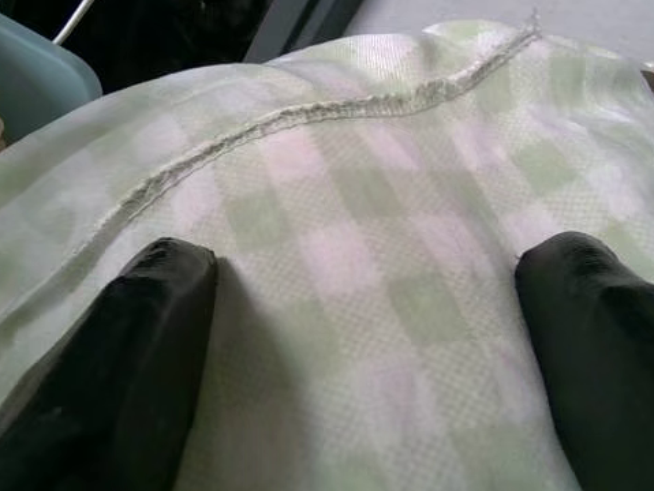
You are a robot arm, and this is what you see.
Of the point at (526,385) and the point at (153,85), the one with the larger depth is the point at (153,85).
Of the point at (296,450) and the point at (385,51), the one farther from the camera is the point at (385,51).
The camera sees the point at (11,156) at a depth of thirteen centimetres.
From the viewpoint of this photo, the point at (441,160) is twelve centimetres away.
The estimated depth of the point at (557,44) from the camera is fourteen centimetres.
